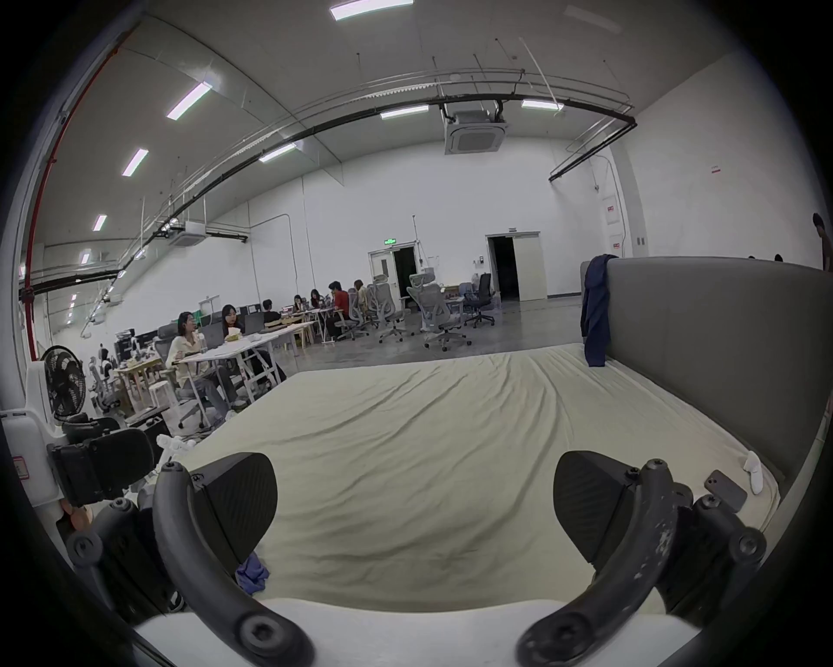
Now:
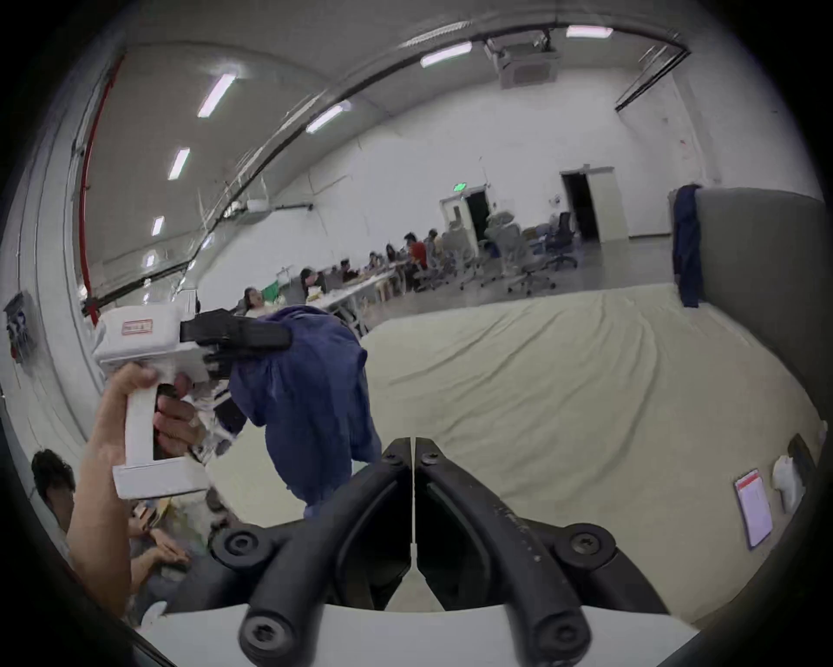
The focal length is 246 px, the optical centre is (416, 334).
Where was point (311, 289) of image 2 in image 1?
[231, 329]
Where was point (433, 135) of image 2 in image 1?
[374, 187]
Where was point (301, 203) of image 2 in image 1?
[236, 233]
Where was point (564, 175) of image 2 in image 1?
[490, 237]
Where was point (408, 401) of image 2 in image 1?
[312, 458]
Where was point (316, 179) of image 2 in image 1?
[254, 212]
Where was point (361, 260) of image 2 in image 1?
[285, 302]
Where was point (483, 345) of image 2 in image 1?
[387, 406]
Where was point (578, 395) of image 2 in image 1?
[473, 456]
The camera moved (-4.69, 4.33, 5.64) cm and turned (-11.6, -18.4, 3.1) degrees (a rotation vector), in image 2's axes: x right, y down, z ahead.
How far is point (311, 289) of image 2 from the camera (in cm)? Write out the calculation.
Match in image 1: (231, 329)
Lens distortion: too large to triangulate
Depth by eye ≈ 248.1 cm
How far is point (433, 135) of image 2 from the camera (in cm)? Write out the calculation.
Match in image 1: (374, 187)
Lens distortion: too large to triangulate
Depth by eye ≈ 572.2 cm
